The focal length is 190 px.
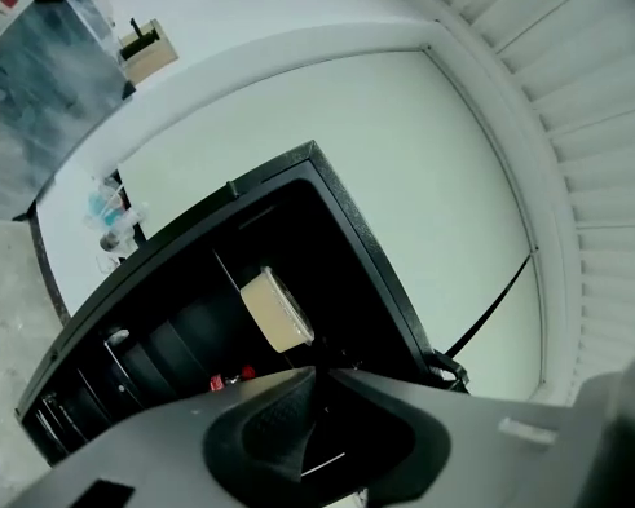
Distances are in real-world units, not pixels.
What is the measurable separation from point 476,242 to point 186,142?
60.61 inches

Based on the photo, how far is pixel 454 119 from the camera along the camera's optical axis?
98.5 cm

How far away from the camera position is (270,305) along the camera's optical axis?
0.212m

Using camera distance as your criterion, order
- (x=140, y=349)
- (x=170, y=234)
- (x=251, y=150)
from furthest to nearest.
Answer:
(x=251, y=150) > (x=140, y=349) > (x=170, y=234)

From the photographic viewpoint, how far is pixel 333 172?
0.720 feet

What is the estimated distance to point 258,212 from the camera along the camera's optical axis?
0.748 feet

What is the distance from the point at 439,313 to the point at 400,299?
866 mm

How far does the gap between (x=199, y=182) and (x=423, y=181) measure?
1.013m

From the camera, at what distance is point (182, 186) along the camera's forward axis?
2.225 feet

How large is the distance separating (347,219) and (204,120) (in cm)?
90.4

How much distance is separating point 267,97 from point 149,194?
0.664 m

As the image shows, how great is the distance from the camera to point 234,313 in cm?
44.4

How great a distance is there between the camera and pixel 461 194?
94.5 cm

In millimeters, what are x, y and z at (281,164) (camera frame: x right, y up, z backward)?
(-40, 100, -207)

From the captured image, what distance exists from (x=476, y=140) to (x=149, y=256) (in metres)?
1.694

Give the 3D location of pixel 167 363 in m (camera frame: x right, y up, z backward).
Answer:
(-0.410, -0.291, -0.401)

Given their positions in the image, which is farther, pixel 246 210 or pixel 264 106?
pixel 264 106

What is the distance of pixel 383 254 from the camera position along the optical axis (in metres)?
0.225

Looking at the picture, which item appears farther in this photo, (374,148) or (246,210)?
(374,148)

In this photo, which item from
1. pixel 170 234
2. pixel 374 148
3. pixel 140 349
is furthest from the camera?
pixel 374 148

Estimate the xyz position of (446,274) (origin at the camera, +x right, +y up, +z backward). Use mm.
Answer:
(663, -95, -895)

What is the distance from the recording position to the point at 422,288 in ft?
2.820

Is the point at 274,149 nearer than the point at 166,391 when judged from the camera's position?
No
